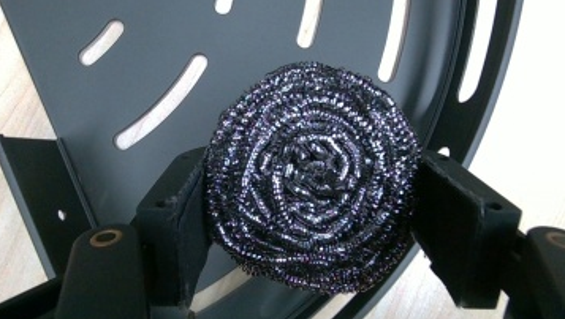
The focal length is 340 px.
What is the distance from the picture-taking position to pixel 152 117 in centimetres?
15.5

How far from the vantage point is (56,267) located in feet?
0.393

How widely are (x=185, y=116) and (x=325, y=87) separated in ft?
0.296

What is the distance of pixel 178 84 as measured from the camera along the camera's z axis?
0.509 ft

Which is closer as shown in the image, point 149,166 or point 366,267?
point 366,267

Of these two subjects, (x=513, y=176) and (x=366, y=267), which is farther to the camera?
(x=513, y=176)

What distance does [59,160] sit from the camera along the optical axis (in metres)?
0.148

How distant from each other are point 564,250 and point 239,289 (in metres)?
0.126

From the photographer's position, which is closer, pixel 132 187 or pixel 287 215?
pixel 287 215

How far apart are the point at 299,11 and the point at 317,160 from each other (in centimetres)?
10.0

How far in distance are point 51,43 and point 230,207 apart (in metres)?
0.130

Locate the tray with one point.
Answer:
[277, 48]

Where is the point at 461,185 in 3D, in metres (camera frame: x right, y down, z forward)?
(0.040, 0.006, 0.076)

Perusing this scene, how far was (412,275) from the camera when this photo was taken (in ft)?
0.531

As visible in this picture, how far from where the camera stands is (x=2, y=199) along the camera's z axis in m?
0.153

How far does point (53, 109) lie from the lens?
0.153 m

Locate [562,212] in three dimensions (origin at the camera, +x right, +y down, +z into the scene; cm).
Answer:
(13.4, 2.5, 16.4)

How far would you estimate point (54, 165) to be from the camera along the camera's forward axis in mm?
143
